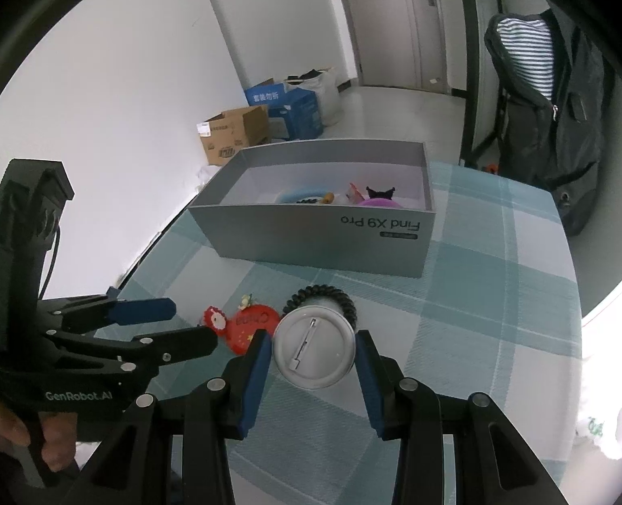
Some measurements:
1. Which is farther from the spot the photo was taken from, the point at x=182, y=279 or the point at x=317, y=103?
the point at x=317, y=103
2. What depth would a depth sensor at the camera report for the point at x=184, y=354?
4.5 in
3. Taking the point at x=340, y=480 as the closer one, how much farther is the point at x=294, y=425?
1.1 in
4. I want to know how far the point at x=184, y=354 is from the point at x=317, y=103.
54.7 in
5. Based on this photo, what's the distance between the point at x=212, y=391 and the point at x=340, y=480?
3.8 in
